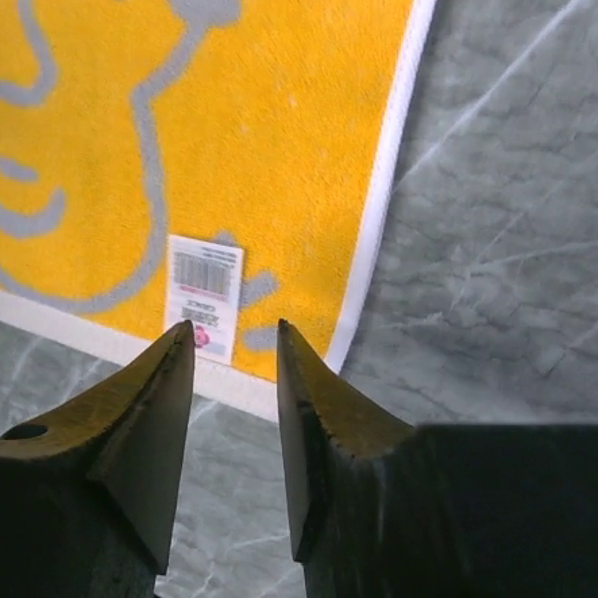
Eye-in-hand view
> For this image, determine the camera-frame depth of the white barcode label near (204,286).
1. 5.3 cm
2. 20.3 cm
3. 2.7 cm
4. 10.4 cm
2
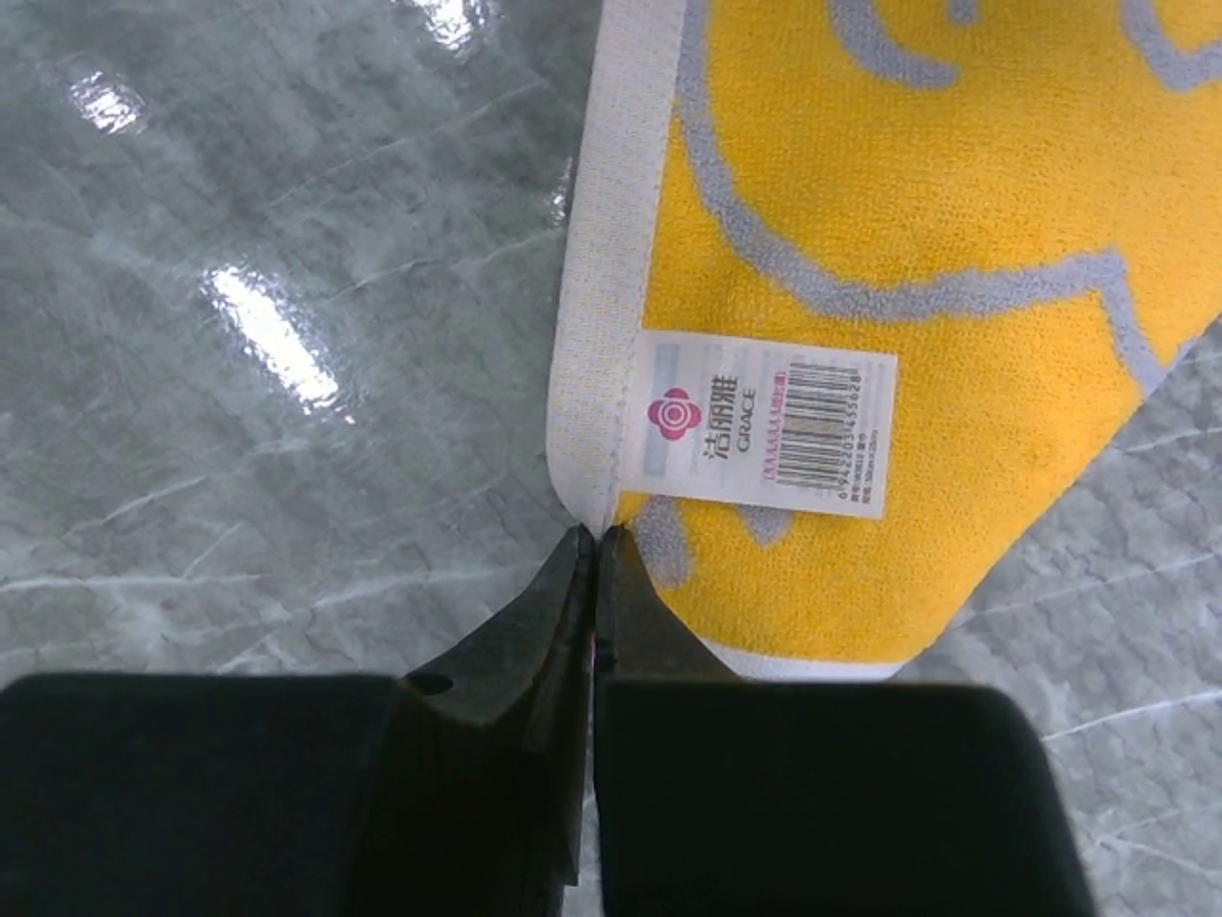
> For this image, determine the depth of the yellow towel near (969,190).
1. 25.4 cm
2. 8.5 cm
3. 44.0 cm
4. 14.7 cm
4
